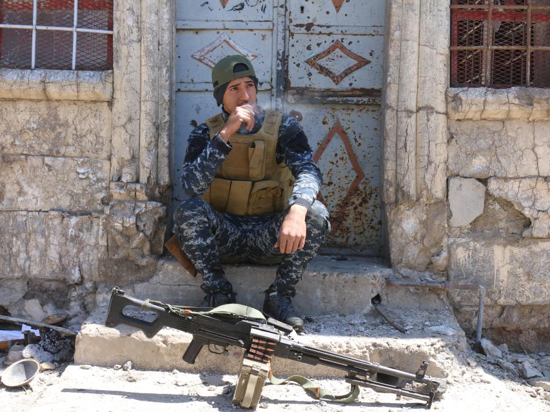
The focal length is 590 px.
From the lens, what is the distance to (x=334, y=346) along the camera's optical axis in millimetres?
3105

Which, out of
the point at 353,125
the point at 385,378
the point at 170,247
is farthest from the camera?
the point at 353,125

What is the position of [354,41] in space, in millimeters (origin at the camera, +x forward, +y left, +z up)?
(4175, -555, 1154)

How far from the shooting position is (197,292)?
11.8 feet

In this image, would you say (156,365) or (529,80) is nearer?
(156,365)

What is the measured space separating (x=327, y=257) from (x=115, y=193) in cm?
147

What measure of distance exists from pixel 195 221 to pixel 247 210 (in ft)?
1.57

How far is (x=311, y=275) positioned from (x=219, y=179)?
2.63ft

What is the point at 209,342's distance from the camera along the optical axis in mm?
2866

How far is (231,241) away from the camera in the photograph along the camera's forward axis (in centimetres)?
350

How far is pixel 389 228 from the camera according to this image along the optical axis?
374 centimetres

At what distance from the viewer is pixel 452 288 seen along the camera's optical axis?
3645 millimetres

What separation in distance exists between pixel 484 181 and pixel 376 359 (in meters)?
1.35

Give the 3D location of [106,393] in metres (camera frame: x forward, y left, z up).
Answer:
(2.81, 0.80, -0.89)

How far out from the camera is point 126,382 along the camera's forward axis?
2.97 metres

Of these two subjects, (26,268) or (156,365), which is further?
(26,268)

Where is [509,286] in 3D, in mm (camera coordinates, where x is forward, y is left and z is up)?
(3693, -1446, -496)

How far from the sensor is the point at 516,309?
3.74m

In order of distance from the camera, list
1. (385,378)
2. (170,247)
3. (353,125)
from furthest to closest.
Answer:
(353,125) → (170,247) → (385,378)

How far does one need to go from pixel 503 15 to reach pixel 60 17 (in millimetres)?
2789

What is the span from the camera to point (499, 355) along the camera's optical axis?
350cm

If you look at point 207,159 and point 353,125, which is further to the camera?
point 353,125

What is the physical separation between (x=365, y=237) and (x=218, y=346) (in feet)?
5.09
